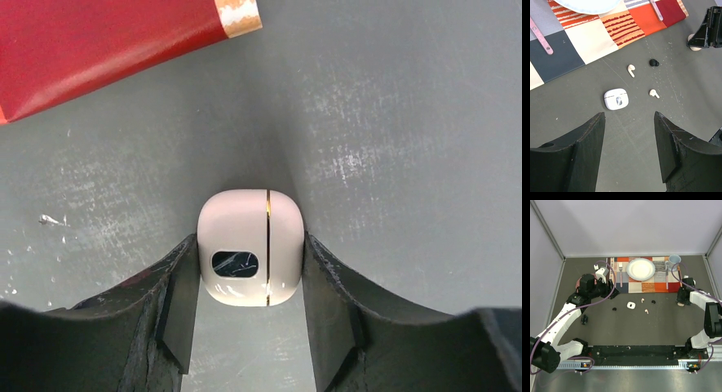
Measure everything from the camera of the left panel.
### is the pale pink case at (244, 216) thinner than 90 millimeters across
yes

### What's the depth of the pale pink case at (244, 216) in this frame in mm?
~124 millimeters

